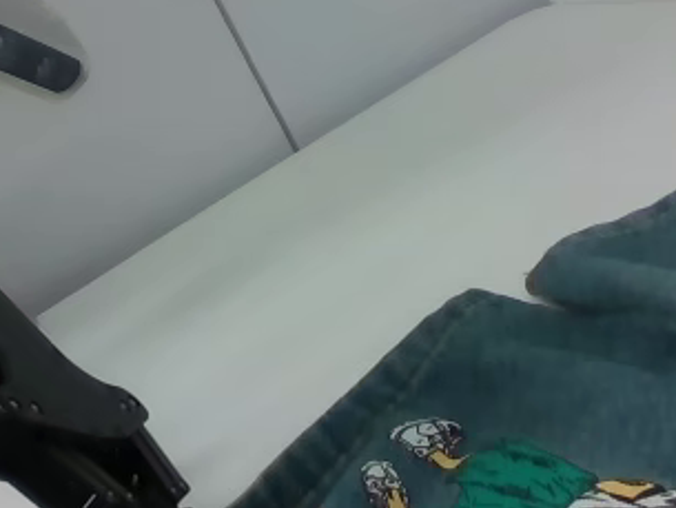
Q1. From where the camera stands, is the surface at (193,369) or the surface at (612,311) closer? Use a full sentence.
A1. Between the surface at (193,369) and the surface at (612,311), the one closer to the camera is the surface at (612,311).

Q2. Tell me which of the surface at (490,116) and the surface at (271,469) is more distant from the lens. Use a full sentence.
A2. Of the two, the surface at (490,116) and the surface at (271,469), the farther is the surface at (490,116).

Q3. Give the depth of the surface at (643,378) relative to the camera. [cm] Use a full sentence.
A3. The z-distance from the camera to the surface at (643,378) is 45.7cm.

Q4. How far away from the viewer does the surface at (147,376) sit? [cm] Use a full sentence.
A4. From the viewpoint of this photo, the surface at (147,376) is 69.0cm away.

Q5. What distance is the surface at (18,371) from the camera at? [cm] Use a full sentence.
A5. The estimated depth of the surface at (18,371) from the camera is 45.9cm.

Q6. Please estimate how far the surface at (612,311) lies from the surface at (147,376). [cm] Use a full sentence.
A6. The segment joining the surface at (612,311) and the surface at (147,376) has a length of 28.0cm.

